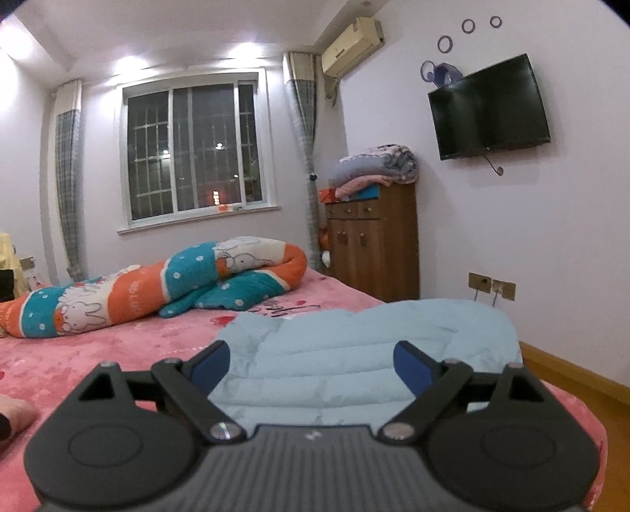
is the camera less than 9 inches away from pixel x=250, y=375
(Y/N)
N
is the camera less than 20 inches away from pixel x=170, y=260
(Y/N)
N
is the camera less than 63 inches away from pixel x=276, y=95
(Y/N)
N
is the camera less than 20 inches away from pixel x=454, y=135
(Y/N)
N
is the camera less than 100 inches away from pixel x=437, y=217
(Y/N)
Y
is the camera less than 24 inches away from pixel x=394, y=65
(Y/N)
N
